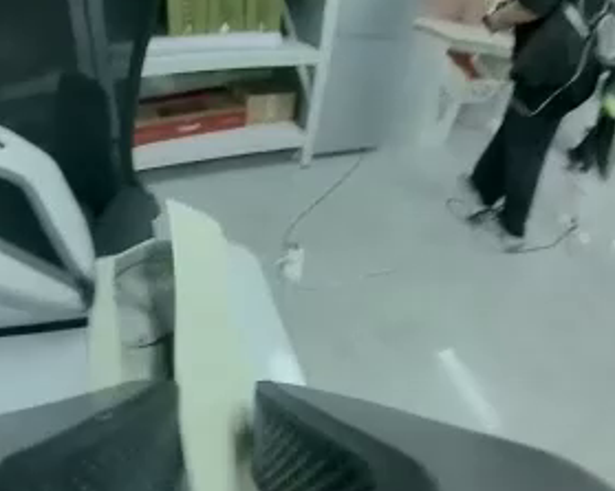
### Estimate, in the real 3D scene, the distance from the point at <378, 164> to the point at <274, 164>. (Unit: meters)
It comes to 0.61 meters.

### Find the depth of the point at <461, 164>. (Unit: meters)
Depth: 2.11 meters.

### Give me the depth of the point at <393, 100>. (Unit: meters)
1.83 meters.

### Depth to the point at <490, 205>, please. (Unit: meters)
It's roughly 1.80 meters from the lens.

